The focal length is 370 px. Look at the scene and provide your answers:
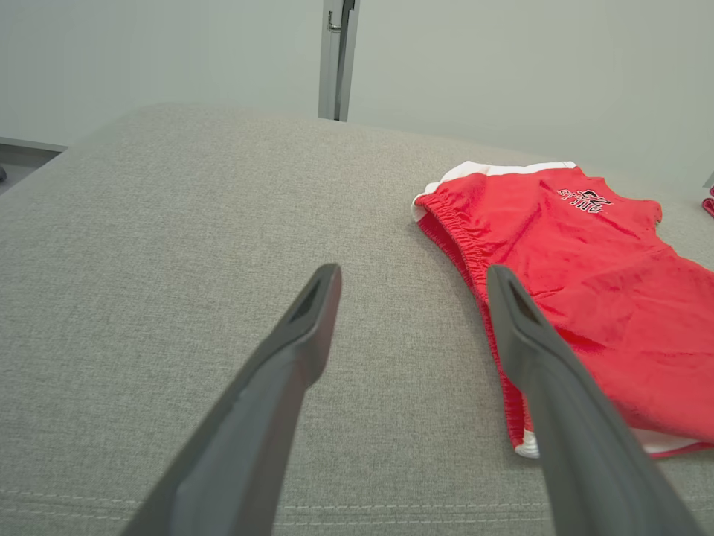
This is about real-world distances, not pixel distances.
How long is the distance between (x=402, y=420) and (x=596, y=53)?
2.593 ft

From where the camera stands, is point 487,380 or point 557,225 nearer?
point 487,380

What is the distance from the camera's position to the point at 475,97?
0.718 meters

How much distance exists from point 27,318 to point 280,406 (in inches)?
9.34

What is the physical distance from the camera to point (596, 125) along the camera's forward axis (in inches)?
28.50

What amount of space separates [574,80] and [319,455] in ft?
2.667

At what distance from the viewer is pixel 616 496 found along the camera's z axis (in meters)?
0.048

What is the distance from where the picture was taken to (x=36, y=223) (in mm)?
284

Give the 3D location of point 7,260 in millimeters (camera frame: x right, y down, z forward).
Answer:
(-232, -5, 259)

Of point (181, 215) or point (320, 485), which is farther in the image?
point (181, 215)

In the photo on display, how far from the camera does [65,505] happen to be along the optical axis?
0.180m

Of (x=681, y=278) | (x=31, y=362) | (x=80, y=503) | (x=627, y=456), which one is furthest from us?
(x=681, y=278)

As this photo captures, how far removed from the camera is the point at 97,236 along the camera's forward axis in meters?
0.273

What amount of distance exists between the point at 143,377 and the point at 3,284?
0.400 ft

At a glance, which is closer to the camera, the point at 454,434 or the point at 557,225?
the point at 454,434

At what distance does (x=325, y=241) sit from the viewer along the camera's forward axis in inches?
11.04

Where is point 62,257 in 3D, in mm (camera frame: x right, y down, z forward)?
(-195, -7, 258)

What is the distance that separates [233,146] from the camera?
0.381m

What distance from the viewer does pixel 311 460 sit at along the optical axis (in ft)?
0.640

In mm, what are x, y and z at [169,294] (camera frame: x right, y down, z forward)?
(-117, 16, 242)

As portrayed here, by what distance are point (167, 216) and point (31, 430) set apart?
155mm

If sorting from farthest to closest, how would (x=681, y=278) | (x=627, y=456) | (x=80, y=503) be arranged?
(x=681, y=278)
(x=80, y=503)
(x=627, y=456)

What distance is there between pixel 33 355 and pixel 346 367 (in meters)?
0.173
